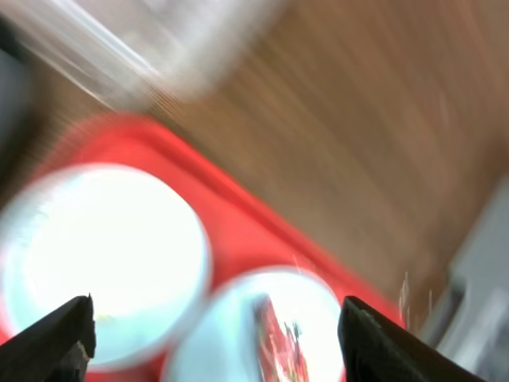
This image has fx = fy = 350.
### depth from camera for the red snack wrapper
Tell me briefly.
321 millimeters or so.

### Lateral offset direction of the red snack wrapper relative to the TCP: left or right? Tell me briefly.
Right for the red snack wrapper.

